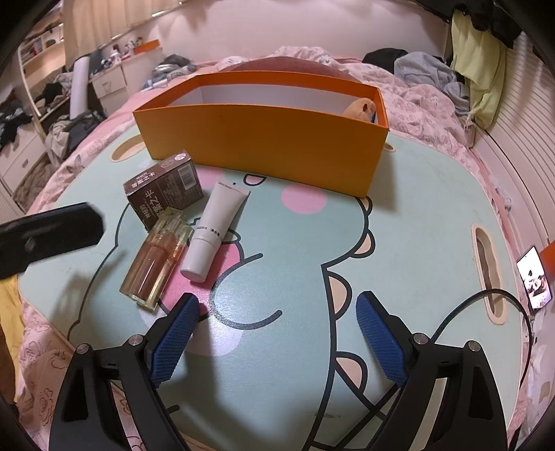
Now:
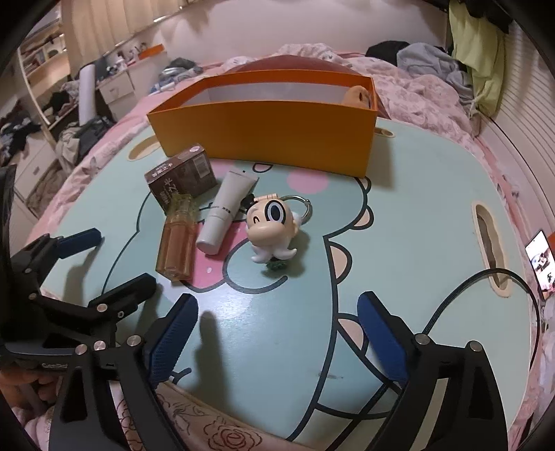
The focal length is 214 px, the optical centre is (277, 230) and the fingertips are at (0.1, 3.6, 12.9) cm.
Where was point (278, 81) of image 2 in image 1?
[276, 83]
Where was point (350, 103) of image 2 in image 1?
[354, 114]
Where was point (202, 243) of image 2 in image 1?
[186, 271]
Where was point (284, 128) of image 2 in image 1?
[281, 137]
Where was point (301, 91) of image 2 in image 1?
[300, 97]
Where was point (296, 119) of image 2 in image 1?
[296, 127]
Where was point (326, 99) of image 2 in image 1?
[326, 108]
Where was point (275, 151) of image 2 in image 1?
[271, 162]
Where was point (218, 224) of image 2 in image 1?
[204, 249]
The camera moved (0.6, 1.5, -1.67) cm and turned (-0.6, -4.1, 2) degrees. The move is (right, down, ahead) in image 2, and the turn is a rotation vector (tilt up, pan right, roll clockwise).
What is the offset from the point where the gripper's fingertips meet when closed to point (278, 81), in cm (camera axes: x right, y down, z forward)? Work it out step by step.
In image 1: (276, 83)
Lens distortion: too large to triangulate
Estimated depth ~ 23.0 cm
Right of the camera ~ 0.1 cm
Down from the camera ~ -19.5 cm
From the fingertips = (right, down, depth) - fingertips = (0.1, -19.5, 23.0) - (0.1, 3.6, 12.9) = (0.0, -23.1, 10.1) cm
Is that point where the fingertips would close? no
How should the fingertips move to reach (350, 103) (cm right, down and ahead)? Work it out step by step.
In image 1: (354, 114)
Lens distortion: too large to triangulate
Estimated depth ~ 18.8 cm
Right of the camera ~ 7.7 cm
Down from the camera ~ -13.4 cm
From the fingertips = (right, down, depth) - fingertips = (7.7, -13.4, 18.8) - (0.1, 3.6, 12.9) = (7.6, -17.0, 5.9) cm
Is that point where the fingertips would close? no
